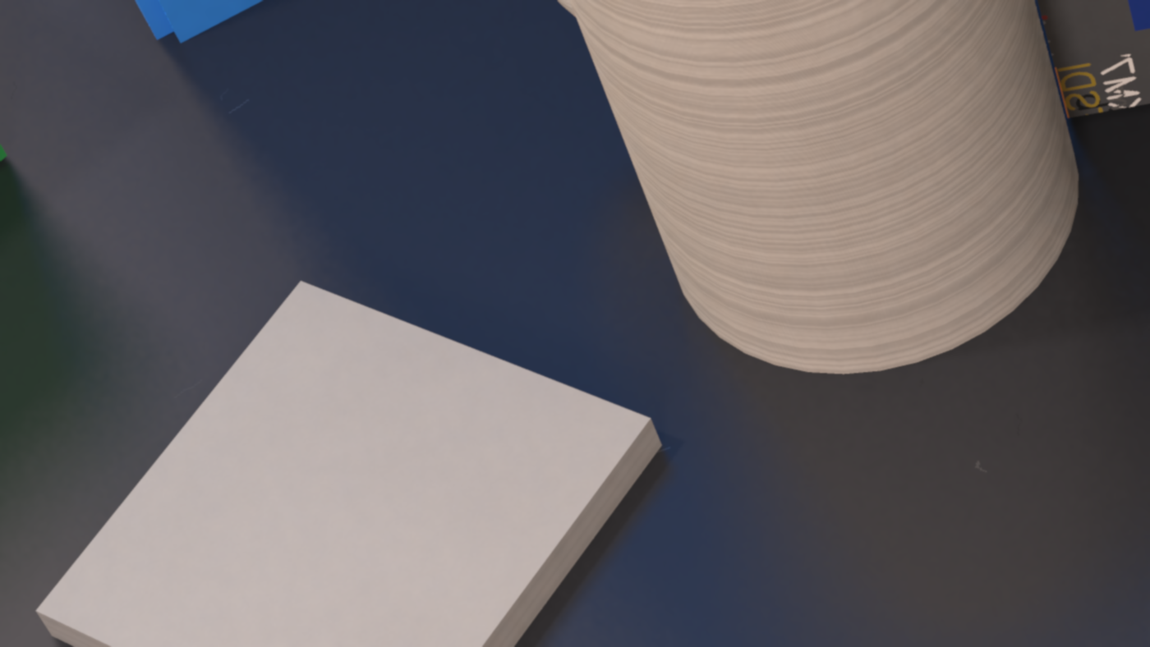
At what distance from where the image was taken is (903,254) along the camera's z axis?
24.18 inches

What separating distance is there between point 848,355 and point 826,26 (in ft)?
0.246

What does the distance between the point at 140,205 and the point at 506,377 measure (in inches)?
3.64

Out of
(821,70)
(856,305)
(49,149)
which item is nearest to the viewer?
(821,70)

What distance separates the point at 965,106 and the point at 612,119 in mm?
100

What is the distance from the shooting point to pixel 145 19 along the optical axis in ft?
2.396

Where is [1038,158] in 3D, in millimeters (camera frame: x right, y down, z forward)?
(73, -26, 624)

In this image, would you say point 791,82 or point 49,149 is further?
point 49,149

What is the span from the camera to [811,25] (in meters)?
0.574

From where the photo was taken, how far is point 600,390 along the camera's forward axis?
25.49 inches

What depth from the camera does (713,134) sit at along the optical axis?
596 mm

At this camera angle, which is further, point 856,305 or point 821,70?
point 856,305

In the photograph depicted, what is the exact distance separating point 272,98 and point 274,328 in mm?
61

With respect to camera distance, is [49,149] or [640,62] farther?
[49,149]

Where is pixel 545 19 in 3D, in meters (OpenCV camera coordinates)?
(-0.005, -0.054, 0.705)

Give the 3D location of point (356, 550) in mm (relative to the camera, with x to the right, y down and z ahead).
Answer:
(-35, 36, 630)

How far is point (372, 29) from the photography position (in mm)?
715

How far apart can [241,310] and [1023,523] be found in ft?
0.488

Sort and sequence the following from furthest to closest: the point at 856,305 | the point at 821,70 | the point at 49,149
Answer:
the point at 49,149, the point at 856,305, the point at 821,70

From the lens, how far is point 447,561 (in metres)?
0.624

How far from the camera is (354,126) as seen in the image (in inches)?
27.59

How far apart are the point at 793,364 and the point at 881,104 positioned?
6.4 cm

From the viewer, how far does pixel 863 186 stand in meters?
0.601
